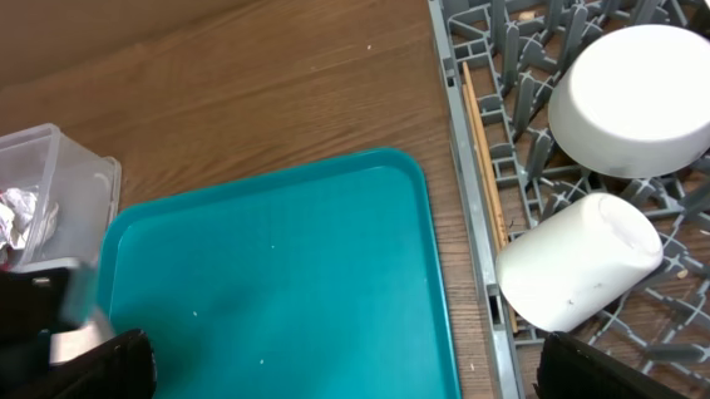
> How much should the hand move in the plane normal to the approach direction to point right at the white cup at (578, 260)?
right: 143 millimetres, down: 64 millimetres
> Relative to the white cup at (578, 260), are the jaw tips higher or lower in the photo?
lower
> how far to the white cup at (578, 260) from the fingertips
212 millimetres
